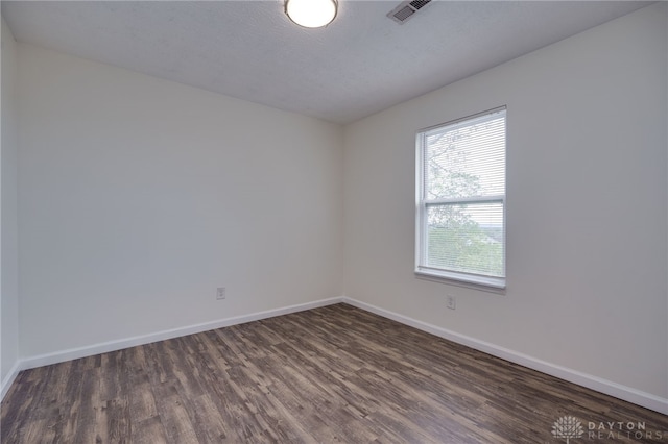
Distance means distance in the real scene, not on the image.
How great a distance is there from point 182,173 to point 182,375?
192 cm

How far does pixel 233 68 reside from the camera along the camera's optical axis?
9.11 ft

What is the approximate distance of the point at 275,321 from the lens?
3592mm

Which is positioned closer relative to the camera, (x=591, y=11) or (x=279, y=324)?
(x=591, y=11)

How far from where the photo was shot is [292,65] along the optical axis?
2711 millimetres

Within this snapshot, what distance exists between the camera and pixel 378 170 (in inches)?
154

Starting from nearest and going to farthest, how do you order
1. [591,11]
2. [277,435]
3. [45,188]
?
[277,435]
[591,11]
[45,188]

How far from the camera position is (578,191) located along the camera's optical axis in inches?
88.2

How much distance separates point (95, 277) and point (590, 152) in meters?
4.16

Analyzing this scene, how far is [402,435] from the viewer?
1.69m

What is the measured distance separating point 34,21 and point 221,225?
2.12m

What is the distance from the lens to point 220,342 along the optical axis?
9.75ft

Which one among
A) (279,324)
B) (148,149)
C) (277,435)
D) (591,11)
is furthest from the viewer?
(279,324)

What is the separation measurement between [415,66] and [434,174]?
1.14 meters

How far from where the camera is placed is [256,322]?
3553 millimetres

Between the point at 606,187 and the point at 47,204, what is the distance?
14.2 ft

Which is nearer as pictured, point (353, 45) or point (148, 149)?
point (353, 45)

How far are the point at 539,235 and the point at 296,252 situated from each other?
270cm

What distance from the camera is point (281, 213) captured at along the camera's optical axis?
3859 mm

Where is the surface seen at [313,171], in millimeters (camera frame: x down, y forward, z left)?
(-708, 4176, 285)

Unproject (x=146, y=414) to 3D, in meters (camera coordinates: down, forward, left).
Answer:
(1.20, 1.87, 1.17)

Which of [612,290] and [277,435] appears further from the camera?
[612,290]

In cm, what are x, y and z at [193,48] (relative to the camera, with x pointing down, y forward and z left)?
(-143, 246, 116)
